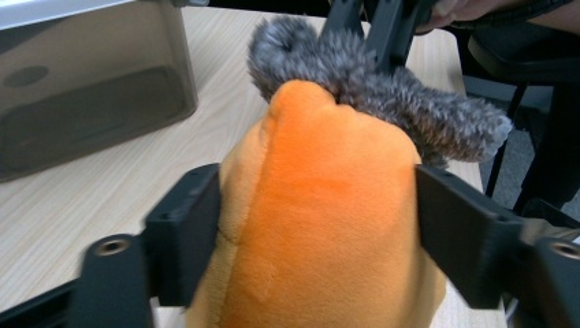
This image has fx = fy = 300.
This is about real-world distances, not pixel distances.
The distance of the spot at x=197, y=18 from the spot at x=319, y=185 is about 46.2 cm.
In the real scene, the spot at x=197, y=284 and the spot at x=166, y=45 are separated by 22.4 cm, point to point.
The z-distance from the camera to the spot at x=412, y=125 is 11.3 cm.
From the camera's viewpoint, the closer of the spot at x=197, y=284 and the spot at x=197, y=18 is the spot at x=197, y=284.
